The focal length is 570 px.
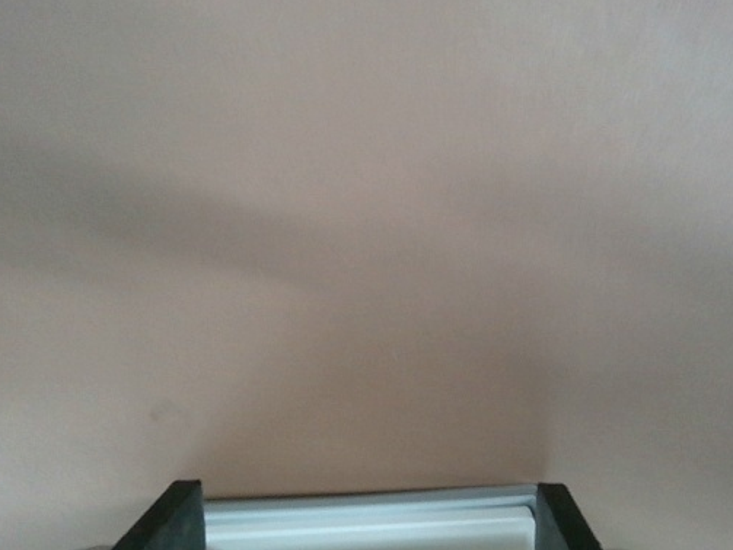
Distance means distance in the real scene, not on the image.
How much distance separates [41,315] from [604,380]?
1.169 feet

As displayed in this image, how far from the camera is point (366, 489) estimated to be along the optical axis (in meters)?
0.402

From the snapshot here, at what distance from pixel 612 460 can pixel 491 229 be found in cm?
20.5

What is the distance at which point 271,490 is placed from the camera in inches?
15.82

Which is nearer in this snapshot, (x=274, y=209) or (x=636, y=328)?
(x=274, y=209)

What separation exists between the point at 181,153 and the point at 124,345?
0.416 ft

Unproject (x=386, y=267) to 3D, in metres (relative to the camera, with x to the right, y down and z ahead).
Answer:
(0.012, -0.004, 0.335)

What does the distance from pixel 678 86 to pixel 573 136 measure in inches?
2.37

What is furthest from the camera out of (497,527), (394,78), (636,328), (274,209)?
(497,527)

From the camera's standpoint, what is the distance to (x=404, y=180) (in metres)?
0.315

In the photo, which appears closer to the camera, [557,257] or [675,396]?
[557,257]

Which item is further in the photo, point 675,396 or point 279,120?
point 675,396

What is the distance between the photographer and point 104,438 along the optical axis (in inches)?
15.04

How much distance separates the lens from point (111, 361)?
0.359m

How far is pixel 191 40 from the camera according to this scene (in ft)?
0.947

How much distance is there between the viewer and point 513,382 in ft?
1.207

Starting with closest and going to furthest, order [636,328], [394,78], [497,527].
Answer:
[394,78] → [636,328] → [497,527]

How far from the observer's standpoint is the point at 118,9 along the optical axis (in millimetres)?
284

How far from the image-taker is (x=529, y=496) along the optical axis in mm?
391

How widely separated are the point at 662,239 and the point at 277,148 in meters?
0.231

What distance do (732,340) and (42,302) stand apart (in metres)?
0.434

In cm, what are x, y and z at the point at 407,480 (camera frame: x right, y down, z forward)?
(3.0, 14.8, 40.0)

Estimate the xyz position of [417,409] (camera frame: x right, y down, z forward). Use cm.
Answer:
(3.4, 9.0, 37.5)
